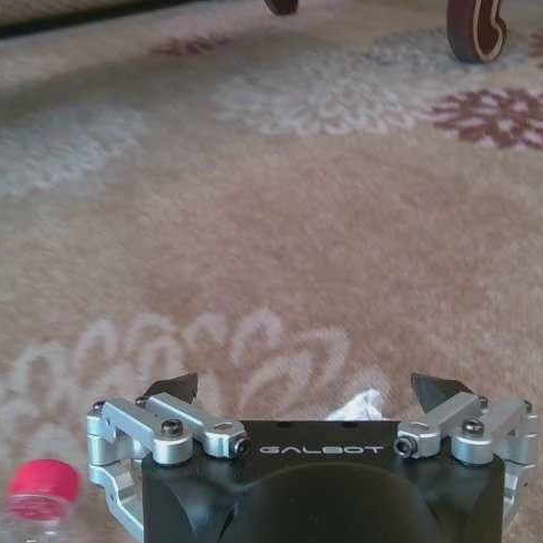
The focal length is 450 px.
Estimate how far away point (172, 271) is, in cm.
40.0
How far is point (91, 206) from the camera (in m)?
0.51
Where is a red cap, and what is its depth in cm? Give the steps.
Pixel: (43, 488)
Endpoints: (43, 459), (43, 519)
Size in the image = 519 − 459 = 60 px
Physical size ≈ 2.8 cm
Distance = focal length × physical size / size in the image = 450 × 2.8 / 60 = 21.0 cm
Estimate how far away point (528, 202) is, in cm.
42.8
